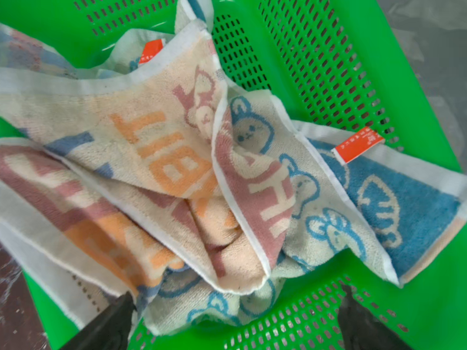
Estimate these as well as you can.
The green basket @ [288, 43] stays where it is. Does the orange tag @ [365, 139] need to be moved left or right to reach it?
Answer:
left
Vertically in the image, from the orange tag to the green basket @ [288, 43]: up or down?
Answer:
up
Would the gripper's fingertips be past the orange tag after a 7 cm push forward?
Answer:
no
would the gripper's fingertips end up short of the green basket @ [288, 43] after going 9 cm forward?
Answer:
yes
